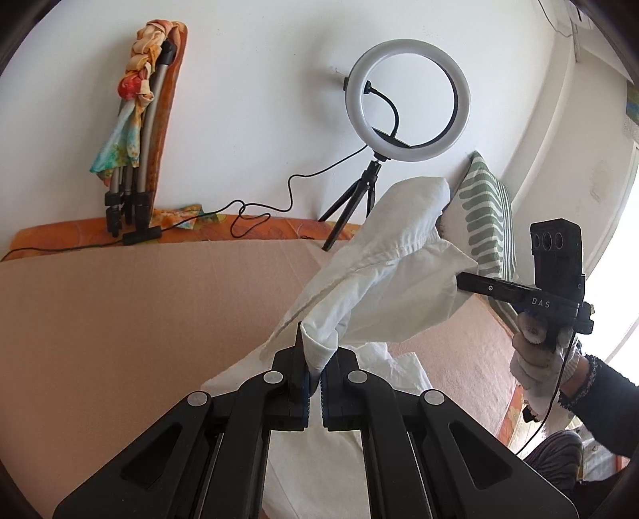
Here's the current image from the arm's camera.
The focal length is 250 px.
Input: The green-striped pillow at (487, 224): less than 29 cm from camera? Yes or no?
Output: no
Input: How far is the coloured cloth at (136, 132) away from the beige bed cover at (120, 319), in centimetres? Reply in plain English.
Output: Straight-line distance, the coloured cloth at (136, 132) to the beige bed cover at (120, 319): 24 cm.
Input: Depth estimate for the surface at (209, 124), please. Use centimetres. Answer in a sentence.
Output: The z-distance from the camera to the surface at (209, 124) is 32 cm.
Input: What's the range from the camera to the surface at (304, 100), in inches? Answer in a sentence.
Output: The estimated depth of the surface at (304, 100) from the camera is 14 in.
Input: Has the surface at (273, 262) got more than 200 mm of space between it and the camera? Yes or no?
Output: yes
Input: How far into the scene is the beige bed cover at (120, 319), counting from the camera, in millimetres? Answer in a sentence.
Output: Relative to the camera, the beige bed cover at (120, 319) sits at a depth of 207 mm.
